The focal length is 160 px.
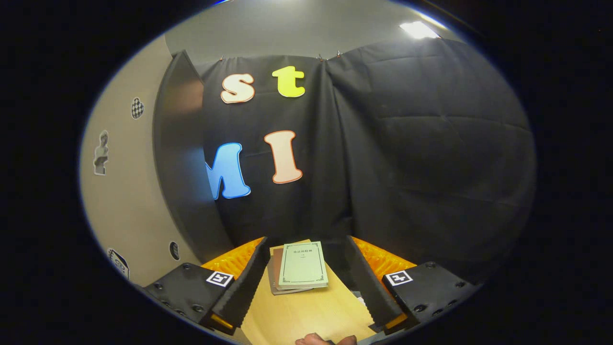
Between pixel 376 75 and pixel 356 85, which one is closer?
pixel 376 75

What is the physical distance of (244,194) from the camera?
738 millimetres

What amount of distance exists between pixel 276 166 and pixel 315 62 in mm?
923

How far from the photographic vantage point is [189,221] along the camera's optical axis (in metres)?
0.284

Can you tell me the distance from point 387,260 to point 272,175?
2.447 ft

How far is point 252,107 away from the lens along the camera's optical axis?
0.727 m

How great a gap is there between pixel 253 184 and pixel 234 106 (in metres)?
0.496

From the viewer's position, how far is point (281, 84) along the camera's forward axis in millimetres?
779

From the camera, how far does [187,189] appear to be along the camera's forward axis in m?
0.318

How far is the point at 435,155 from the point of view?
0.447 meters

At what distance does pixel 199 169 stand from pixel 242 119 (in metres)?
0.414

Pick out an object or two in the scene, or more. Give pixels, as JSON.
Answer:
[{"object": "table", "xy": [306, 311]}]

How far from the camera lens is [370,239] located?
2.448 feet

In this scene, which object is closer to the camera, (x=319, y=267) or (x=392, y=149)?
(x=319, y=267)

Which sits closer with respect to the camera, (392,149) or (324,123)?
(392,149)

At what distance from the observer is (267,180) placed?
78.2cm

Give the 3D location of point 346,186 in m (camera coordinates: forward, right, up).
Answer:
(0.832, 0.226, -0.062)

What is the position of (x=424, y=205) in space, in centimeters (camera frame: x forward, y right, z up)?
(50.9, 50.9, -14.2)
